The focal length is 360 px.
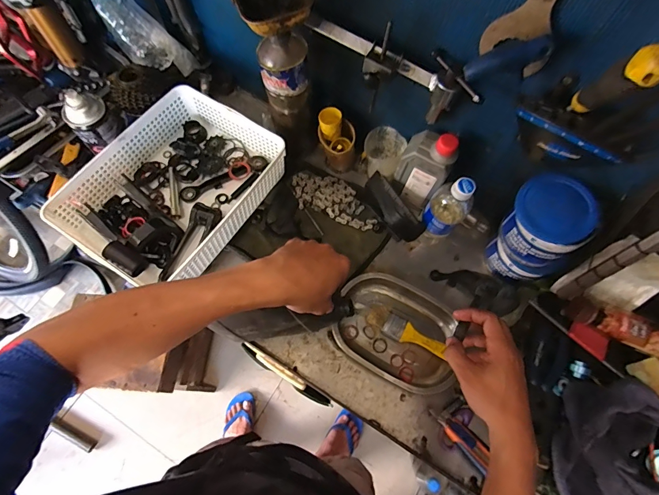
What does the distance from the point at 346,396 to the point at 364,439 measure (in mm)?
865

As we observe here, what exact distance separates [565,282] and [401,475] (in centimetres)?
101.2

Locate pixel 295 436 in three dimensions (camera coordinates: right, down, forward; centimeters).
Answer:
(-12.2, 67.1, 129.7)

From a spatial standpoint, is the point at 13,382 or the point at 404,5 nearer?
the point at 13,382

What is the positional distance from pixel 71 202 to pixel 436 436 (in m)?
0.682

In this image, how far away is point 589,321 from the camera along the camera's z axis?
53.8 cm

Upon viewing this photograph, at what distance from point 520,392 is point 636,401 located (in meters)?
0.205

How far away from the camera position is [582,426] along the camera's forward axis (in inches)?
18.79

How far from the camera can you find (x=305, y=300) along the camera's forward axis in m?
0.392

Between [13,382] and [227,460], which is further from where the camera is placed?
[227,460]

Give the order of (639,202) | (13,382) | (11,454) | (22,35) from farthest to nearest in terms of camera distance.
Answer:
(22,35) > (639,202) > (13,382) > (11,454)

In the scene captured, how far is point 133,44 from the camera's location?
667mm

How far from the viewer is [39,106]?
2.024 feet

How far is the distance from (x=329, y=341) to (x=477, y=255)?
0.324 meters

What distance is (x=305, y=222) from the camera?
0.668m

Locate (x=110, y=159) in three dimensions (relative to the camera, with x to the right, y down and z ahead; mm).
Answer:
(-367, -147, 612)

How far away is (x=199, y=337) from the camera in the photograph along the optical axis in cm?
125.6

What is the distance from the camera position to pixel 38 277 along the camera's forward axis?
1398mm

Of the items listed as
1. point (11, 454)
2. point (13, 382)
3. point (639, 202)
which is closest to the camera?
point (11, 454)

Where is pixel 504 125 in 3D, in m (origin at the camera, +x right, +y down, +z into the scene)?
(0.243, -0.169, 0.507)

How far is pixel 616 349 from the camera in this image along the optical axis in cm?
55.5

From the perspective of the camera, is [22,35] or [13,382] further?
[22,35]

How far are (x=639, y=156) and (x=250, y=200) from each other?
51.7 cm
